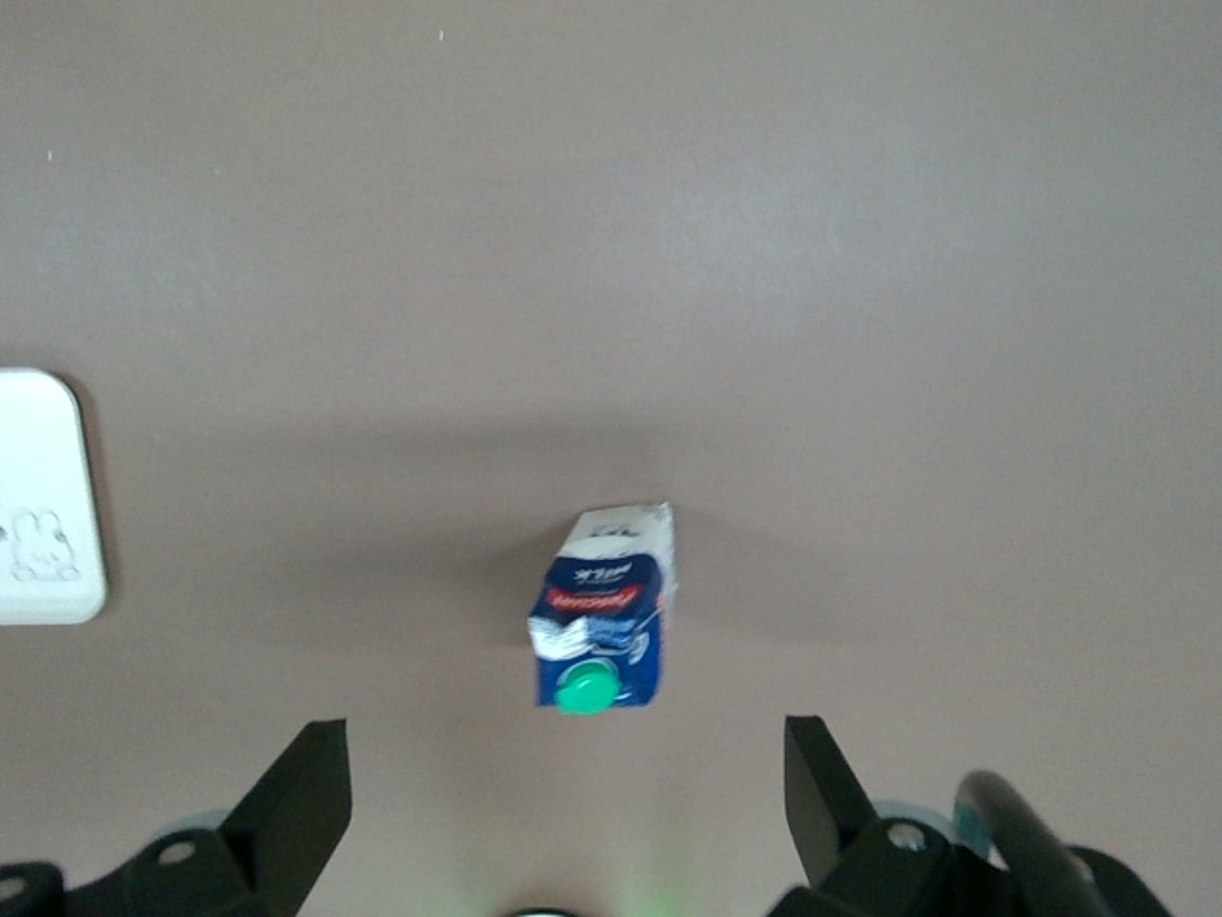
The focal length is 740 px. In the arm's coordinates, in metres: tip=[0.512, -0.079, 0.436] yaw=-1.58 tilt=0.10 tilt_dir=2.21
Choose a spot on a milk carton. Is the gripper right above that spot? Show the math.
Milk carton: pixel (600, 616)
Spot straight below the gripper: (640, 440)
Error right in the picture ≈ -0.014 m
Error up in the picture ≈ -0.065 m
Picture right, in the arm's axes = (cos(yaw), sin(yaw)) = (cos(-1.58), sin(-1.58)) = (-0.009, -1.000)
Picture up, in the arm's axes = (-sin(yaw), cos(yaw)) = (1.000, -0.009)
Move = error right * picture right + error up * picture up = -0.014 * (-0.009, -1.000) + (-0.065) * (1.000, -0.009) = (-0.065, 0.015) m
Target = tip + move = (0.512, -0.079) + (-0.065, 0.015) = (0.447, -0.064) m
Length of the move = sqrt((-0.065)^2 + 0.015^2) = 0.067 m
Lined up (within 0.02 m)? 0.067 >= 0.02, so no
